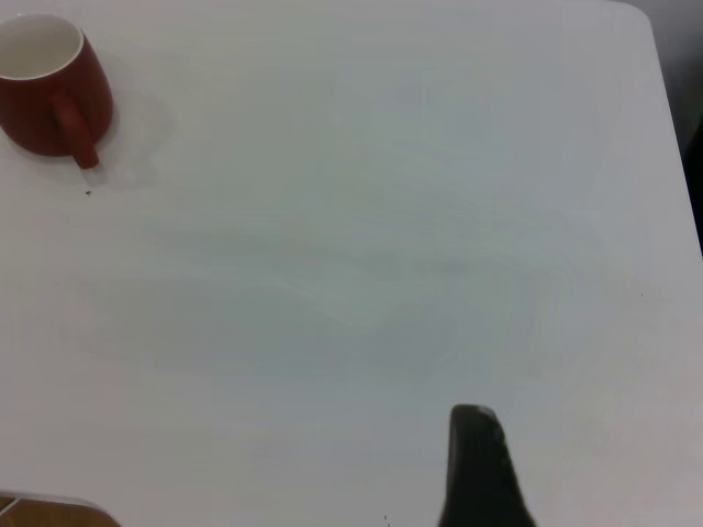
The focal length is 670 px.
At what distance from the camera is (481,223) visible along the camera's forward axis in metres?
0.563

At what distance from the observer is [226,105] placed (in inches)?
24.17

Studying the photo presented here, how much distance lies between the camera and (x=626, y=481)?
0.462 meters

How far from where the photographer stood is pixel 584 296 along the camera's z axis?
532 millimetres

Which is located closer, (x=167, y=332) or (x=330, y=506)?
(x=330, y=506)

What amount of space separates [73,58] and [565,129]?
424mm

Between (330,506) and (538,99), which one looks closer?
(330,506)

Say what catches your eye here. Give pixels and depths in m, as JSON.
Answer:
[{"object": "red cup", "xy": [44, 89], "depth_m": 0.504}]

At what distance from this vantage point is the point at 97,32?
0.651 meters

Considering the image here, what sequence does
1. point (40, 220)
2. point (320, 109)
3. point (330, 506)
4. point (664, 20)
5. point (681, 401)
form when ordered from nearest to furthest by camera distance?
point (330, 506), point (681, 401), point (40, 220), point (320, 109), point (664, 20)

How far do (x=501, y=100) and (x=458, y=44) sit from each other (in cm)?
8.1

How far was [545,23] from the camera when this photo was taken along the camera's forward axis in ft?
2.259

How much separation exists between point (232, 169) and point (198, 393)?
0.202 meters

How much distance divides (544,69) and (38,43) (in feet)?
1.490

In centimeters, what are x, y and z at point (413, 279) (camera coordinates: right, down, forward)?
(5.4, 0.8, 53.3)

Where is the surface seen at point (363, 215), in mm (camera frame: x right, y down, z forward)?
(15, -45, 561)

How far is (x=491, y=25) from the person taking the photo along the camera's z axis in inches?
26.89

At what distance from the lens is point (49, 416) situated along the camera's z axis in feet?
1.526
